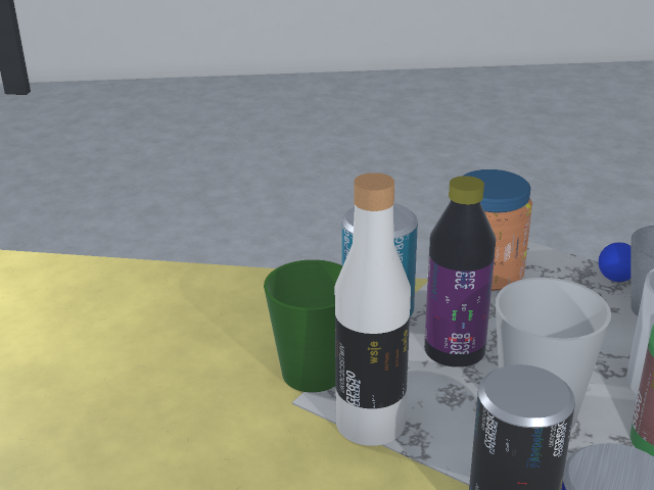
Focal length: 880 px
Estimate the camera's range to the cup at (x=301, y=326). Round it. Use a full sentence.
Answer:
The depth at the cup at (x=301, y=326) is 75 cm.
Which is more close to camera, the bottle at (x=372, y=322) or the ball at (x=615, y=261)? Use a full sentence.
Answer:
Comparing the bottle at (x=372, y=322) with the ball at (x=615, y=261), the nearer to the camera is the bottle.
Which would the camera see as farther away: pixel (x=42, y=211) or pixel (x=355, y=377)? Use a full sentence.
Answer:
Of pixel (x=42, y=211) and pixel (x=355, y=377), the one sitting further away is pixel (x=42, y=211).
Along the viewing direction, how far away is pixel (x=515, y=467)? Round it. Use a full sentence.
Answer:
Pixel (x=515, y=467) lies at roughly 60 cm from the camera.
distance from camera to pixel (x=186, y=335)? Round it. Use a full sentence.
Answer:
The photo places pixel (x=186, y=335) at a depth of 89 cm.
